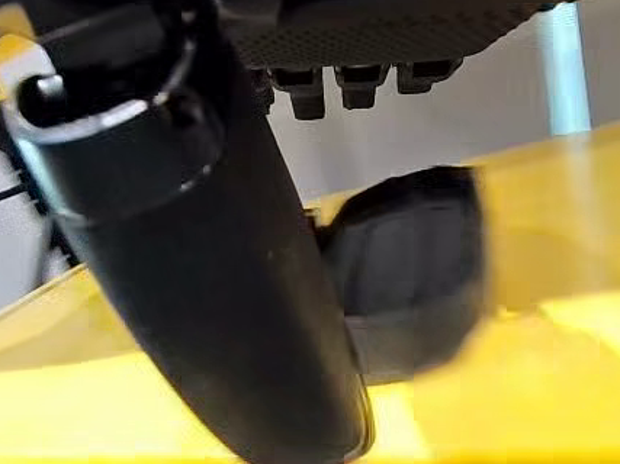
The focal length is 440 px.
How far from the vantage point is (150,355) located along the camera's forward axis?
0.244 feet

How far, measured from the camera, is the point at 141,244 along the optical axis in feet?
0.205

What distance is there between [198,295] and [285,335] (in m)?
0.017

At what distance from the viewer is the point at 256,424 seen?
0.086 meters

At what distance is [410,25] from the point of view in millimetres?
69

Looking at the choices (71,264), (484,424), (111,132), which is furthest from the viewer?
(71,264)

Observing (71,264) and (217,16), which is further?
(71,264)

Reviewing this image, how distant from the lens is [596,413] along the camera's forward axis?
0.138 metres

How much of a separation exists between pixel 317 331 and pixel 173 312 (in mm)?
27

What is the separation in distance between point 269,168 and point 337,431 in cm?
6.3

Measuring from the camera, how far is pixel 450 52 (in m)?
0.079

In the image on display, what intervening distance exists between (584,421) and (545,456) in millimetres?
20

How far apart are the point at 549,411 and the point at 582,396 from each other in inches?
0.50

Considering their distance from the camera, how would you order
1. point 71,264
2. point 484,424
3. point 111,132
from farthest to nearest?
point 71,264, point 484,424, point 111,132

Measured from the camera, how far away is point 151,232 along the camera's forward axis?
62 mm

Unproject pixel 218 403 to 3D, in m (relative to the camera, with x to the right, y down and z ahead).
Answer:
(-0.016, 0.031, 0.079)

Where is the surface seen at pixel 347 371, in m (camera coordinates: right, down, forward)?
(0.008, 0.031, 0.096)

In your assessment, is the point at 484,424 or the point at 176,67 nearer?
the point at 176,67

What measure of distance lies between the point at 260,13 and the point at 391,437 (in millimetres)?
154

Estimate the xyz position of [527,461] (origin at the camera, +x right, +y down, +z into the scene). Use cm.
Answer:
(6.5, 6.9, 13.0)

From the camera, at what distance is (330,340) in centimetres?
8.6

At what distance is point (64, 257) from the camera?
793 millimetres
